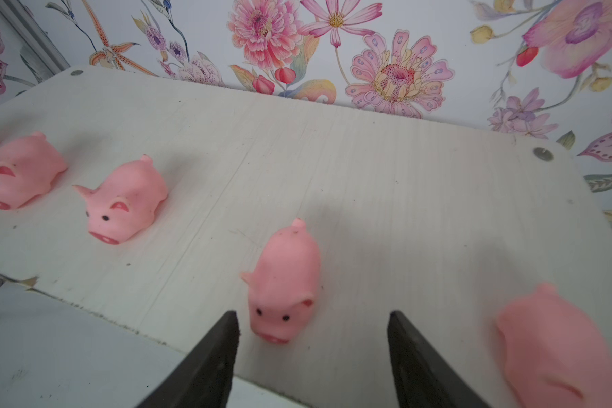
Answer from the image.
Operator: The pink pig at (123, 203) — how far ahead of the fingertips along the approach axis?
1. 0.042 m 2. 0.020 m 3. 0.013 m 4. 0.029 m
Robot: 1. 0.042 m
Operator: Looking at the image, is the pink pig at (123, 203) situated on the gripper's left or right?
1. right 2. left
Robot: 2. left
Operator: From the gripper's perspective, how far above or below its aim is the pink pig at (123, 203)?
1. up by 0.031 m 2. down by 0.031 m
Robot: 1. up by 0.031 m
